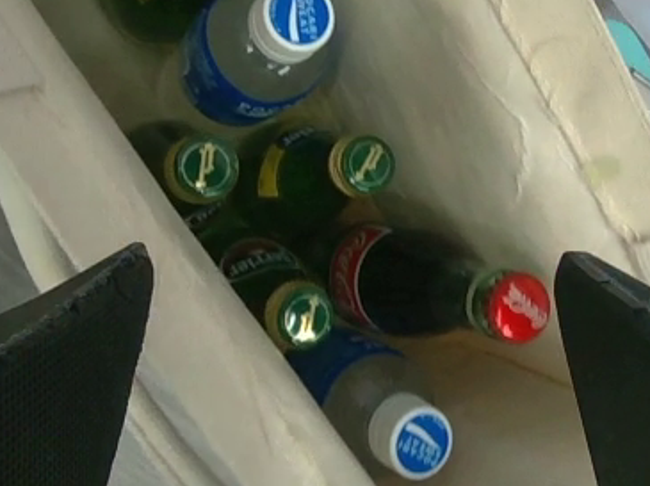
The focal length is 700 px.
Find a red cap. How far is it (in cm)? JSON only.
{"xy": [519, 303], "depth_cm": 26.2}
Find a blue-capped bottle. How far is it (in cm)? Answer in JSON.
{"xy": [253, 50], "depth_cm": 29.2}
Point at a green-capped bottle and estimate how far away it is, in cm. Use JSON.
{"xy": [305, 171], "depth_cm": 34.7}
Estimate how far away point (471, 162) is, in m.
0.28
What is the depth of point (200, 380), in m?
0.17
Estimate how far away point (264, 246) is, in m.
0.36
